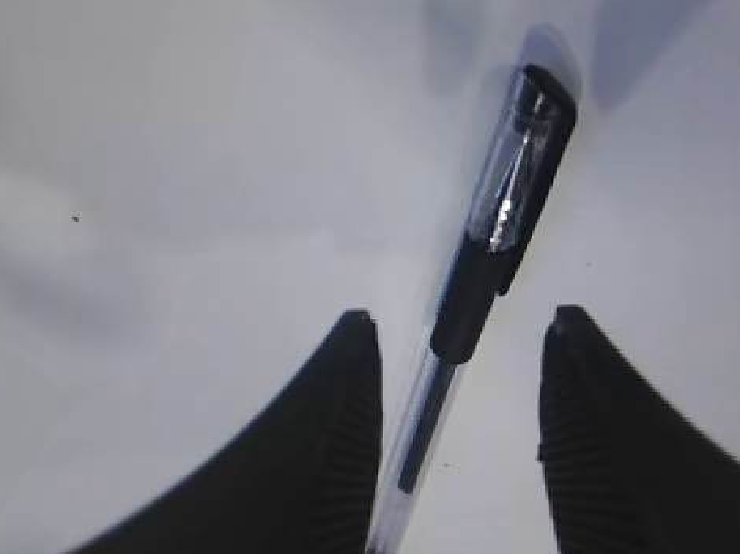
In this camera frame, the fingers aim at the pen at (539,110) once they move up.
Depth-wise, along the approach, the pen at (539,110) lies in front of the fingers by 1.3 inches.
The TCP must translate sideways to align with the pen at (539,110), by 0.6 inches right.
